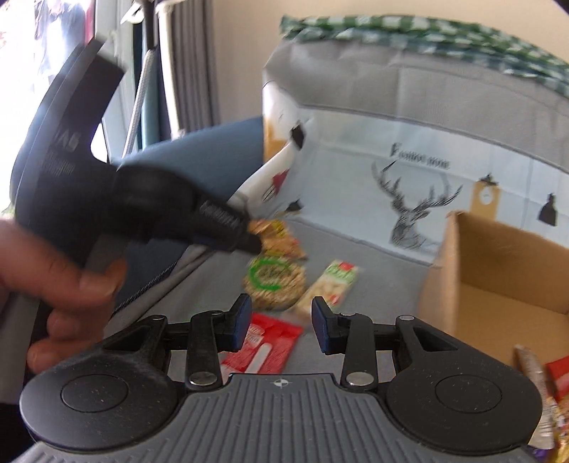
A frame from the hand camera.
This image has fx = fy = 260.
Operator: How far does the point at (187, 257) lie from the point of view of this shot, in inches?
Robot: 13.9 in
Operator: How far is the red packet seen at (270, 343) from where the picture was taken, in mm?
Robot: 273 mm
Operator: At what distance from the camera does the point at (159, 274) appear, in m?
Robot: 0.324 m
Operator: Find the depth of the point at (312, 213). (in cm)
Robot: 52.3 cm
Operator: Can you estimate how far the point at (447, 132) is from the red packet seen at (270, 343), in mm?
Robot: 502 mm
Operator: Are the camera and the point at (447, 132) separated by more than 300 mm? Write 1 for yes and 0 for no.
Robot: 1
